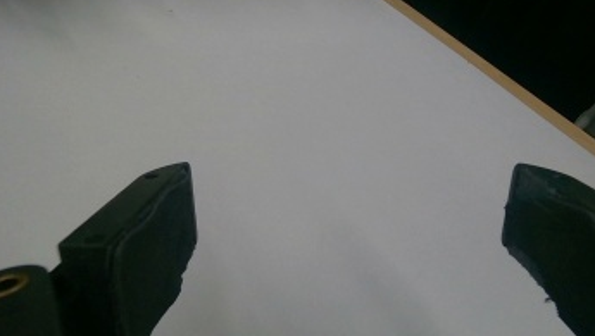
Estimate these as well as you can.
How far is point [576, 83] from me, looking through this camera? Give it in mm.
1323 millimeters

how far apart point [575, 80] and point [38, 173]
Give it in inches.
65.4 inches

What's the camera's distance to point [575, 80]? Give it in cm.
132.6 centimeters

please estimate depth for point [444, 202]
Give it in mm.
239 millimeters

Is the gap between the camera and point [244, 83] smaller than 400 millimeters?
yes

